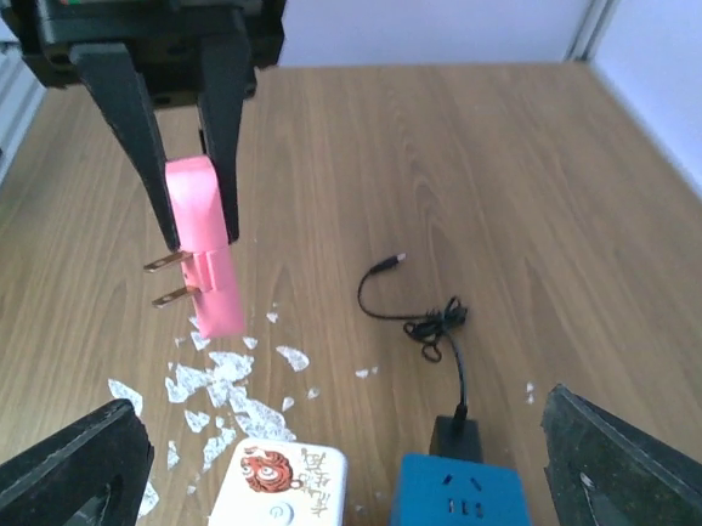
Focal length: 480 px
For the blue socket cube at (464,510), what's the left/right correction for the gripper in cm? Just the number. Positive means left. -5.5
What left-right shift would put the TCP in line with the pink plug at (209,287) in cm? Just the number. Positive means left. 4.7
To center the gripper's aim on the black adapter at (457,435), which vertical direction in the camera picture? down
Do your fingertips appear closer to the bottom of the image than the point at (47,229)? yes
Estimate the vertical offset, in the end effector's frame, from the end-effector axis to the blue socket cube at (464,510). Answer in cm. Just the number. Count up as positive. -12.6
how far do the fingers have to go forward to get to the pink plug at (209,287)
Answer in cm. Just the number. 7.3
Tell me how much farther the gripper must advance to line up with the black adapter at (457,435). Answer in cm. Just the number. 13.4
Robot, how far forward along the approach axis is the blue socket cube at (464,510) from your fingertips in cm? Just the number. 7.2
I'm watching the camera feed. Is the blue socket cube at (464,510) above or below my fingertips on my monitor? below
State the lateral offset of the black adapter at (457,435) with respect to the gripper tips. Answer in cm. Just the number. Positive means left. -6.6
